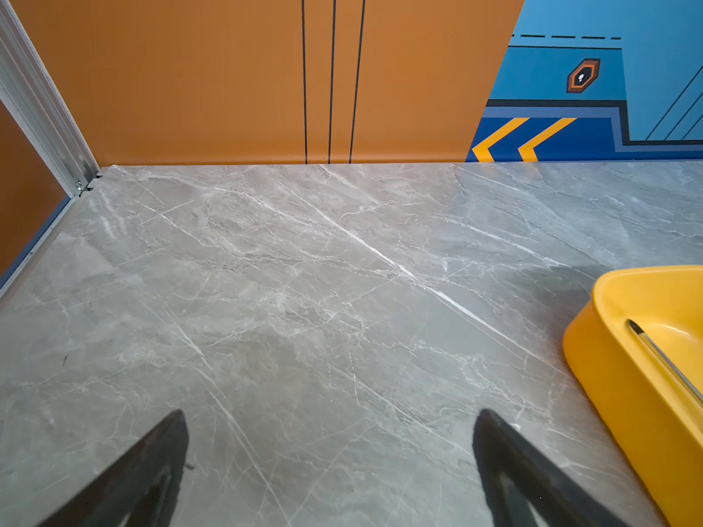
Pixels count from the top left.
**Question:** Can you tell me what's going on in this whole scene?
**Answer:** Two dark gripper fingers reach in from the bottom over a mostly empty grey surface with pale veins. A yellow container holding a thin, stick-like object is partly visible on the right. Behind the surface is a panel in orange and blue with printed graphics, and a metallic strip runs down the left side.

**Question:** Figure out whether the bin near (606, 369) lies left or right of the hand. Reply in plain English.
**Answer:** Looks like right.

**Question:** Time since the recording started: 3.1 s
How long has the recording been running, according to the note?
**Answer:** 3.1 seconds

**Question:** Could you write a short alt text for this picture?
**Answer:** A gripper's two dark fingers hover over a grey marbled surface with a yellow container at the right edge.

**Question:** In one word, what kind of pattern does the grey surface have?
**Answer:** Marbled

